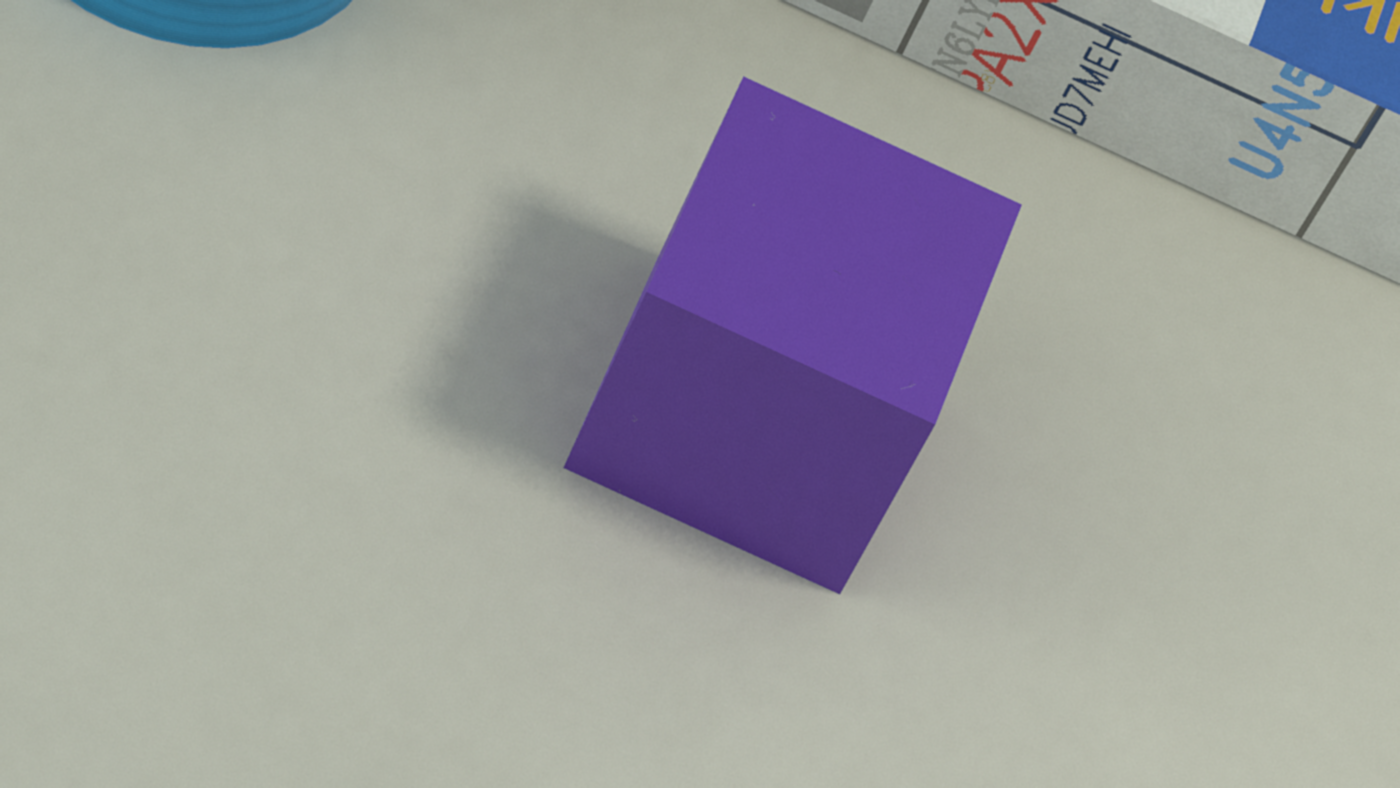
Prompt: What's the distance from my viewpoint to point (1186, 581)?
a. 2833 mm
b. 1592 mm
c. 503 mm
d. 895 mm
Response: d

Prompt: What's the distance from my viewpoint to the cube seen at (795, 337)?
a. 838 mm
b. 1832 mm
c. 4007 mm
Response: a

Prompt: What's the distance from my viewpoint to point (782, 192)?
a. 1542 mm
b. 854 mm
Response: b

Prompt: What's the distance from my viewpoint to point (536, 194)?
a. 469 mm
b. 902 mm
c. 244 mm
d. 127 mm
Response: b

Prompt: What's the distance from my viewpoint to point (873, 263)?
a. 851 mm
b. 3688 mm
c. 1771 mm
d. 7680 mm
Response: a

Prompt: What's the distance from my viewpoint to point (1266, 730)?
a. 482 mm
b. 882 mm
c. 144 mm
d. 263 mm
Response: b

